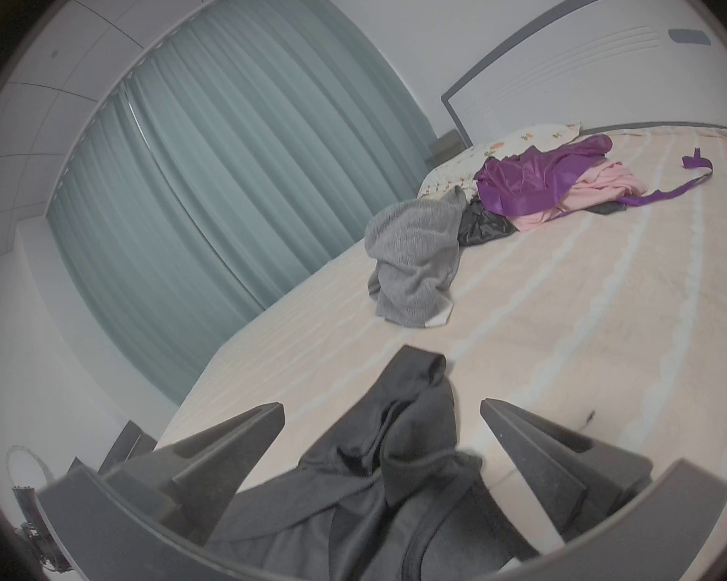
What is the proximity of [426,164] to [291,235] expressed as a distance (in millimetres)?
1077

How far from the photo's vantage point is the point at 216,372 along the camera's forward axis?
2.452 feet

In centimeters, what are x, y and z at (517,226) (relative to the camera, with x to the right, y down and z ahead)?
(24.1, -10.3, 28.6)

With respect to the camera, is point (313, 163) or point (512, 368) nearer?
point (512, 368)

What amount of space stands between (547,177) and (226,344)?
1.50 meters

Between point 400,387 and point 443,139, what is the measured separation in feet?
5.09

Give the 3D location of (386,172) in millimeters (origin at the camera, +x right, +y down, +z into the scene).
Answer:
(145, -796, 1345)

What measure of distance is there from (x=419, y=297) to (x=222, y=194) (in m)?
1.52

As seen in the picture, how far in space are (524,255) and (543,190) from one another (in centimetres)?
11.1

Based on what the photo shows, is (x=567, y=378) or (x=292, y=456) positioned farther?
(x=292, y=456)

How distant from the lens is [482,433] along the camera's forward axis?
0.378 ft

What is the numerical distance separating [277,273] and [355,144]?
985 millimetres

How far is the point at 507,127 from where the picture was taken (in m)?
0.71

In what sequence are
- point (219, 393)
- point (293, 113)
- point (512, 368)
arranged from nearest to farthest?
1. point (512, 368)
2. point (219, 393)
3. point (293, 113)

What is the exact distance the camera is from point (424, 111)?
119.6 cm

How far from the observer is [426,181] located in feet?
3.35

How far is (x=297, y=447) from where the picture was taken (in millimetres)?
200

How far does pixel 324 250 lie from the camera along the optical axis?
1415 mm

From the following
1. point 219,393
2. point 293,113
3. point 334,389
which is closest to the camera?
point 334,389

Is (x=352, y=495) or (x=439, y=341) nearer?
(x=352, y=495)

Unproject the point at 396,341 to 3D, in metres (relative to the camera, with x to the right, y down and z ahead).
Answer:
(0.040, 0.062, 0.259)

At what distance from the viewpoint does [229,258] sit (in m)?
1.33

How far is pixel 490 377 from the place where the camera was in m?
0.15
